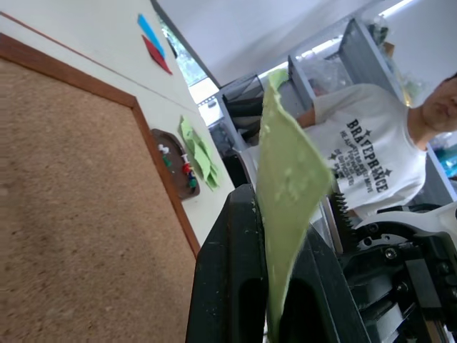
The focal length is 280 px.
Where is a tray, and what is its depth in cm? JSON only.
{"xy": [173, 139], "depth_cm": 36.6}
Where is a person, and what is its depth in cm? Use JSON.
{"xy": [371, 164], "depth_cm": 97.9}
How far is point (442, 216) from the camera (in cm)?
17.7
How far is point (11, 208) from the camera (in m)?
0.127
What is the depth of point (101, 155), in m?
0.208
